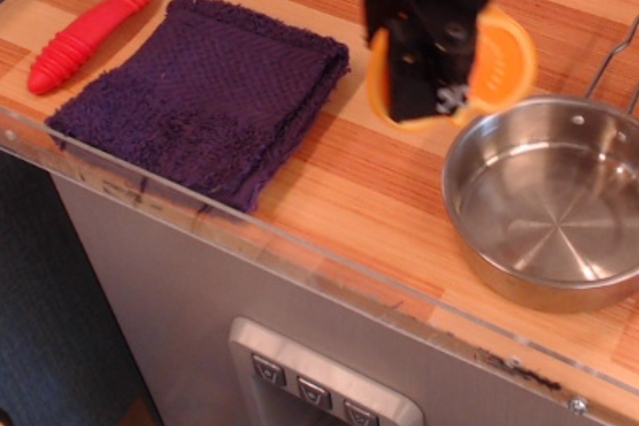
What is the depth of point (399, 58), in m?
0.321
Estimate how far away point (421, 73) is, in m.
0.327
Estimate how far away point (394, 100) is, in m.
0.347
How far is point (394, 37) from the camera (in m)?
0.321
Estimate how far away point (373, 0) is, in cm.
37.1
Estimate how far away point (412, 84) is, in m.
0.344
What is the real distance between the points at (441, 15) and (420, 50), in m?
0.022
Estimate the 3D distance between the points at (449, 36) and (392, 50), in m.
0.038
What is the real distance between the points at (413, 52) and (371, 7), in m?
0.060
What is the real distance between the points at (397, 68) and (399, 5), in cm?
5.6
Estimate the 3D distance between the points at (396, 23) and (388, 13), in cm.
5.7
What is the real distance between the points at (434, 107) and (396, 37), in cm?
4.7
